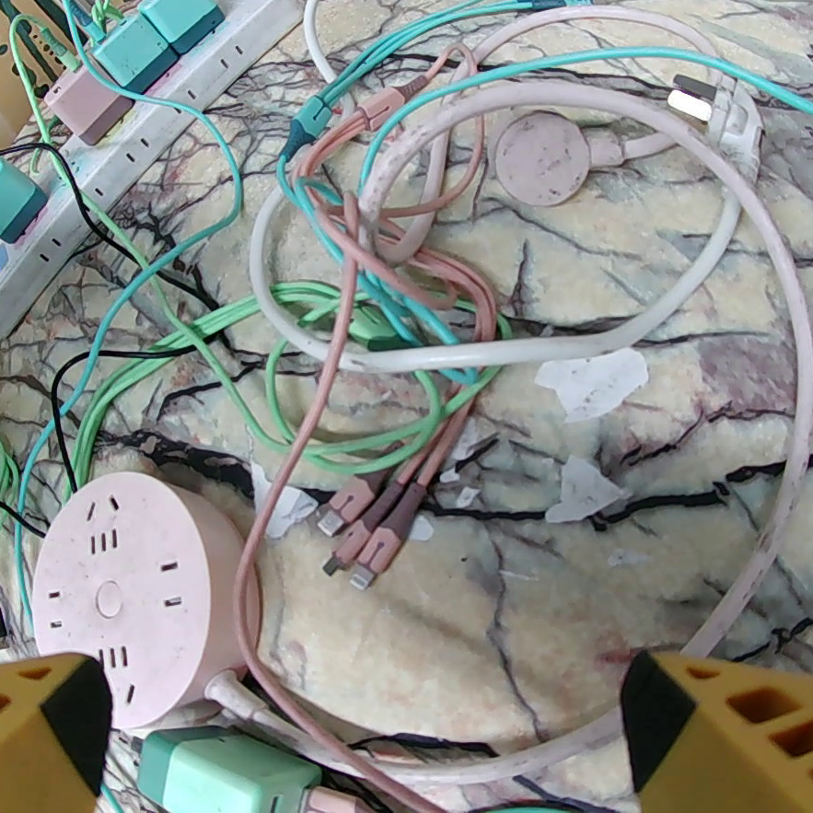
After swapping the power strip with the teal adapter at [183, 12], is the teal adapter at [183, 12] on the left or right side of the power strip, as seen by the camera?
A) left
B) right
A)
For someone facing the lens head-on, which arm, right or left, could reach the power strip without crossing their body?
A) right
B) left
A)
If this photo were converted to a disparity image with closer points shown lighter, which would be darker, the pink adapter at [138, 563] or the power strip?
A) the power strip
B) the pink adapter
A)
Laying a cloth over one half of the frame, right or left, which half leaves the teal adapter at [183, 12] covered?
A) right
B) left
B)
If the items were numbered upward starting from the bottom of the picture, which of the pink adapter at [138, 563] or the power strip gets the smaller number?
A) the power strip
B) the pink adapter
B)
